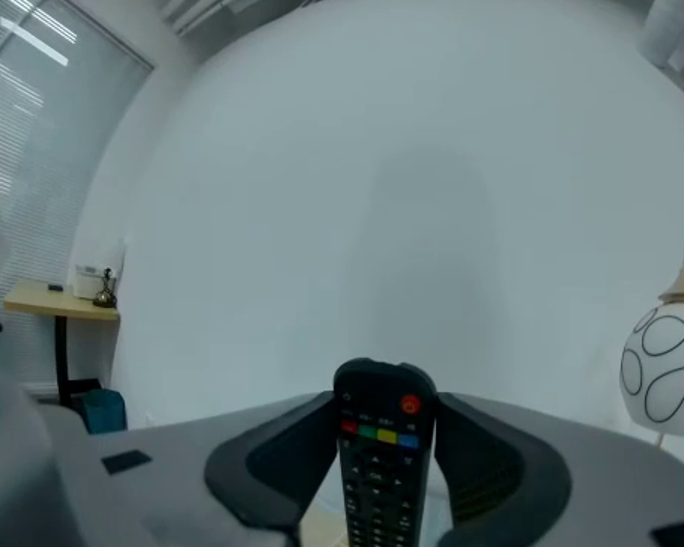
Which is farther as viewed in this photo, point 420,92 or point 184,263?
point 184,263

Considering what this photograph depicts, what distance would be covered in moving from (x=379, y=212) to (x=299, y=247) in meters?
0.183

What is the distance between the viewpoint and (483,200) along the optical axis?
0.335 m

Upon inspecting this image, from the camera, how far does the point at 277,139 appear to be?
1.991ft

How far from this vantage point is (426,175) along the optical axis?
391 millimetres

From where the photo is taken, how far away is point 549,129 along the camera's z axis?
291mm

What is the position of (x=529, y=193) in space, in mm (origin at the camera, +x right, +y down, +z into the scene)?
(318, -145, 299)

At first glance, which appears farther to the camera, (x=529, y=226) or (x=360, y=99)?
(x=360, y=99)

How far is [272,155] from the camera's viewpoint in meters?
0.596

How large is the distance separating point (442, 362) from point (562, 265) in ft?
0.844

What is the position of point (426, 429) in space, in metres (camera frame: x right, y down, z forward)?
(0.032, 0.065, 0.078)

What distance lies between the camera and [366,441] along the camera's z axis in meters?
0.088

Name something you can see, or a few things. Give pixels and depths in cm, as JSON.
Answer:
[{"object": "black remote control", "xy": [387, 480], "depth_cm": 8.2}]

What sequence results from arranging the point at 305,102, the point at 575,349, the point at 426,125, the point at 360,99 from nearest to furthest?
the point at 575,349
the point at 426,125
the point at 360,99
the point at 305,102

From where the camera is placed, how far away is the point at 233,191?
642mm

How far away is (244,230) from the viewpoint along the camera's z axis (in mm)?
581

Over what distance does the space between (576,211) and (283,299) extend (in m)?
0.587

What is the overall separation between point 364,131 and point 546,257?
457 millimetres
